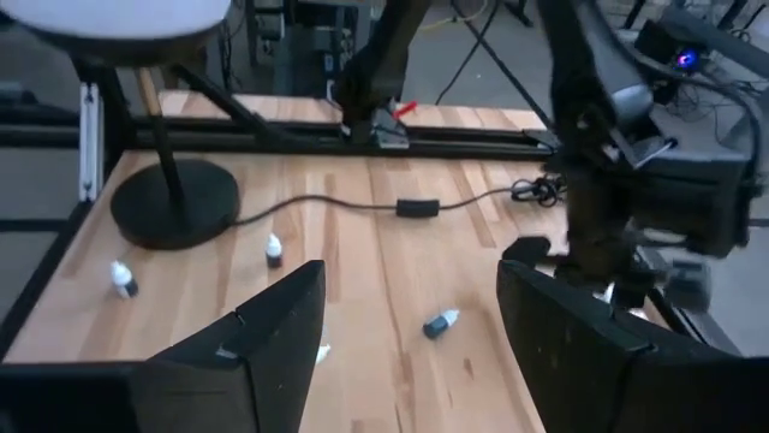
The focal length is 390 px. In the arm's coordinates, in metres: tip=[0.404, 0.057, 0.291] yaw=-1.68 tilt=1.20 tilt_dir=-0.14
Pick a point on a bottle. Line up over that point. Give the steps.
Bottle: at (124, 282)
Where the gripper would land: below the picture
Offset right in the picture ≈ -0.262 m
Offset up in the picture ≈ 0.184 m
Picture right, in the arm's axes = (cos(yaw), sin(yaw)) = (cos(-1.68), sin(-1.68)) = (-0.109, -0.994)
Picture up, in the arm's axes = (-sin(yaw), cos(yaw)) = (0.994, -0.109)
Move = offset right * picture right + offset up * picture up = -0.262 * (-0.109, -0.994) + 0.184 * (0.994, -0.109) = (0.211, 0.240) m
Target = tip + move = (0.404, 0.057) + (0.211, 0.240) = (0.615, 0.297) m
Distance to move = sqrt(0.211^2 + 0.240^2) = 0.320 m
Lined up already (within 0.02 m)? 0.320 >= 0.02, so no
